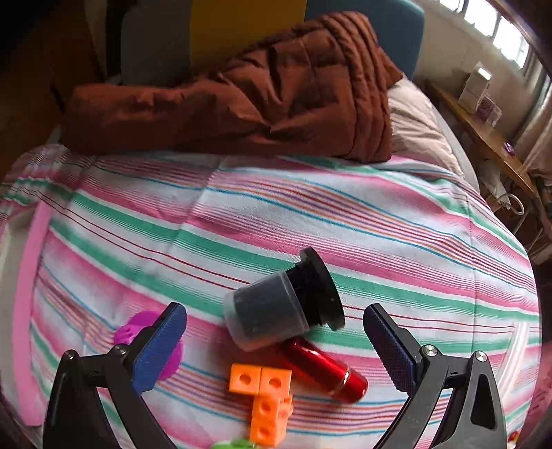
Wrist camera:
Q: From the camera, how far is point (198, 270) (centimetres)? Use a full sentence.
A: Point (198, 270) appears at a camera distance of 16.2 cm.
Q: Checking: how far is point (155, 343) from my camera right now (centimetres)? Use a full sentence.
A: From the viewpoint of this photo, point (155, 343) is 7.4 cm away.
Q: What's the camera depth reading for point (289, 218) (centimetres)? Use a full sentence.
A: Along the camera's viewing axis, point (289, 218) is 18.4 cm out.
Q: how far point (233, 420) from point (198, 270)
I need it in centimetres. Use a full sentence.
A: The vector from point (233, 420) to point (198, 270) has a length of 12.4 cm.
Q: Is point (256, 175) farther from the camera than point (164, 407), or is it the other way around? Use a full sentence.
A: Given point (256, 175) and point (164, 407), the farther one from the lens is point (256, 175).
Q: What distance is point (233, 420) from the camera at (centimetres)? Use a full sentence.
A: Point (233, 420) sits 11.4 cm from the camera.
